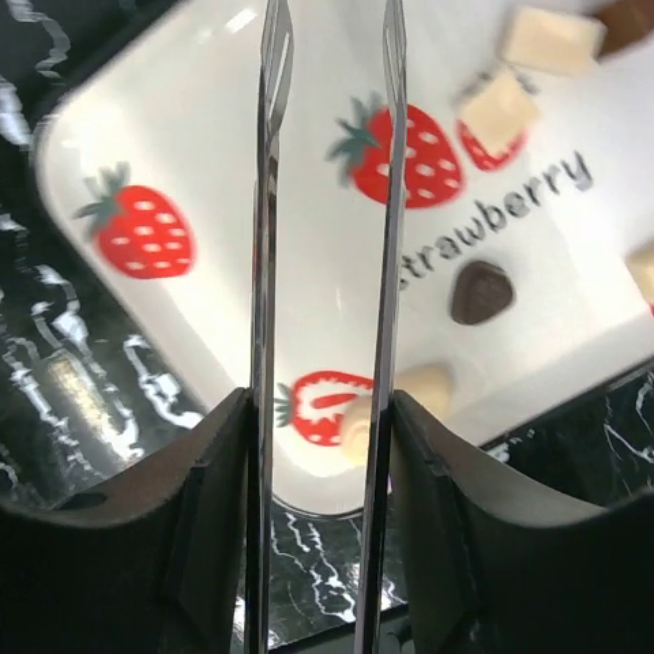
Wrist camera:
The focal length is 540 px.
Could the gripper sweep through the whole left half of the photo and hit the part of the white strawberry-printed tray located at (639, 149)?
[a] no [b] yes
a
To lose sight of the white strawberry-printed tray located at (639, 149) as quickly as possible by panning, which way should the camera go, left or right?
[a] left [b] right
a
